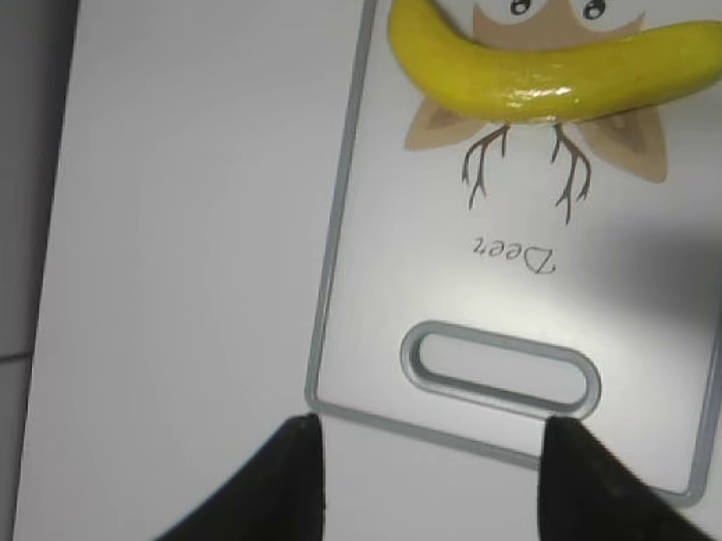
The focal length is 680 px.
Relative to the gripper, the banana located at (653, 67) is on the right.
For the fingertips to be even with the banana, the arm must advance 23.1 centimetres.
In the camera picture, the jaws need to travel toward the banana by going up.
